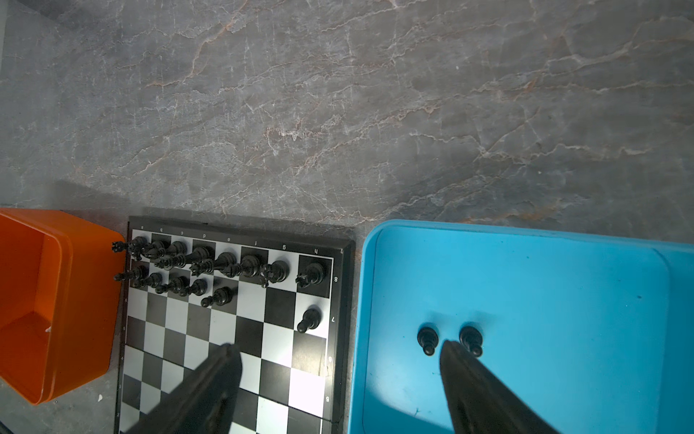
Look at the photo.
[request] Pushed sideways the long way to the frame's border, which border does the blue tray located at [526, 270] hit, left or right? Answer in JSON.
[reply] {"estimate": "left"}
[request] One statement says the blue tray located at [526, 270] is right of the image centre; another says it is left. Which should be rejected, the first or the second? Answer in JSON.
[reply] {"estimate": "the second"}
